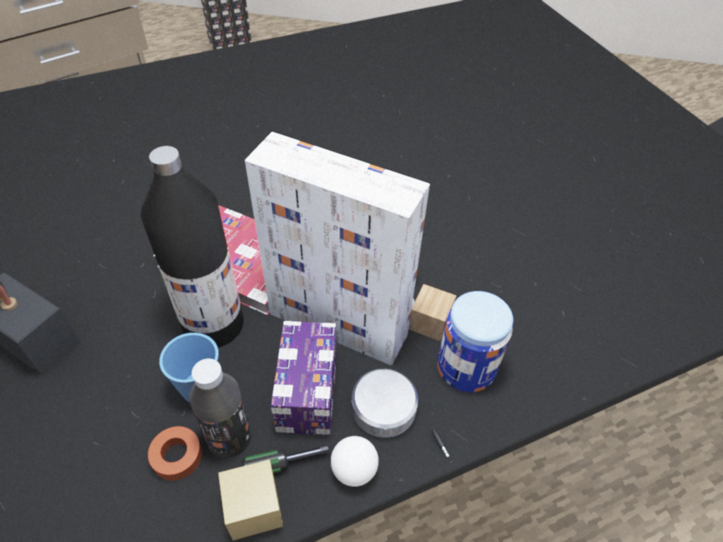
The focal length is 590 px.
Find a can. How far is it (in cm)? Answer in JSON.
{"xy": [384, 403], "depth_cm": 75.2}
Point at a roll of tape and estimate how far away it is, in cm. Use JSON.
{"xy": [179, 466], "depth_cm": 71.0}
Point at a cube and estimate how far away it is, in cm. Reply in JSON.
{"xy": [431, 312], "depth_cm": 82.7}
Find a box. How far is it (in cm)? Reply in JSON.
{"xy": [337, 242], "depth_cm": 68.5}
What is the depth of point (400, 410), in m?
0.746
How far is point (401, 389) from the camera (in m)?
0.765
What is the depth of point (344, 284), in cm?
74.0
